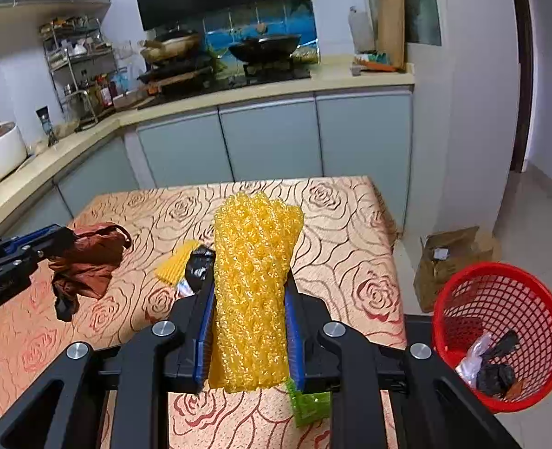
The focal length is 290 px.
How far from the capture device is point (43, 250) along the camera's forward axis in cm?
16.1

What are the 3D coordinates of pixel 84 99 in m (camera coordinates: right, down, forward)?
(-0.879, -0.574, 1.015)

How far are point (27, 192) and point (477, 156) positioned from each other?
1.364m

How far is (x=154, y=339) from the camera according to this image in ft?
0.230

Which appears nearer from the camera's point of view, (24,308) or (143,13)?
(24,308)

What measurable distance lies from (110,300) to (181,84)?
3.480 ft

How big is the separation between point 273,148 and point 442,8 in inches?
30.92

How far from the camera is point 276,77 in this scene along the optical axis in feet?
3.376

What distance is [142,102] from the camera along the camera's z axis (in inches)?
46.78

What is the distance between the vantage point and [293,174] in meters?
1.126

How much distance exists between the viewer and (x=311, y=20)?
3.909ft

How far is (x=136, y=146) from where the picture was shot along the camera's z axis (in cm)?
106.9

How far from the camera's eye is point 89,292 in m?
0.204

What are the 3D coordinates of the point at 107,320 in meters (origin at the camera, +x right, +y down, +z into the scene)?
(-0.217, 0.131, 0.314)

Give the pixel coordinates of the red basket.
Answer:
(500, 319)

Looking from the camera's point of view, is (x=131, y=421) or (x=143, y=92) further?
(x=143, y=92)

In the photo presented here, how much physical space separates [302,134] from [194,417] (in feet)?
3.199

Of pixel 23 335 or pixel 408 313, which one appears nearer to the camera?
pixel 23 335
